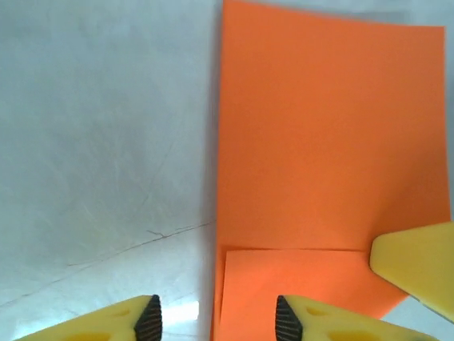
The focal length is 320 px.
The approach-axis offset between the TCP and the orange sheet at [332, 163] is 6cm.
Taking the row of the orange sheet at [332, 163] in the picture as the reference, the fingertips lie below it.
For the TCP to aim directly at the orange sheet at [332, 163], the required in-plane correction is 5cm right and 2cm up.
